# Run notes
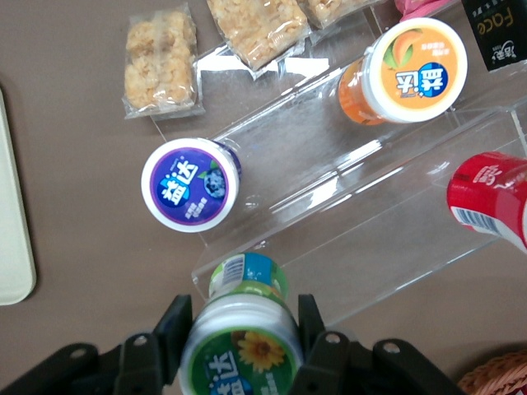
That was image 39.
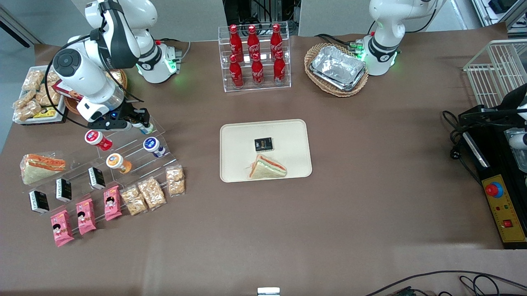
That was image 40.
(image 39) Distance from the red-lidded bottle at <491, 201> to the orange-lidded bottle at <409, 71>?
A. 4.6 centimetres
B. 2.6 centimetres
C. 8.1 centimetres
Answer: C
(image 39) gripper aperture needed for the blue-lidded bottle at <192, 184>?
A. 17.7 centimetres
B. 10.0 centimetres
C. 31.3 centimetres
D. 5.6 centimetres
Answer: D
